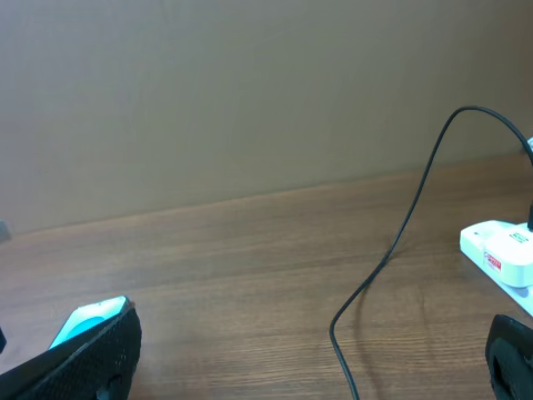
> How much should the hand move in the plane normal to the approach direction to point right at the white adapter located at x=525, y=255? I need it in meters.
0.171 meters to the right, 0.091 meters down.
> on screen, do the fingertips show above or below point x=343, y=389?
Above.
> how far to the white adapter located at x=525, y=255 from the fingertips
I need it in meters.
Approximately 0.261 meters.
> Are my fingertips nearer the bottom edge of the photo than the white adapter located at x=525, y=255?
Yes.
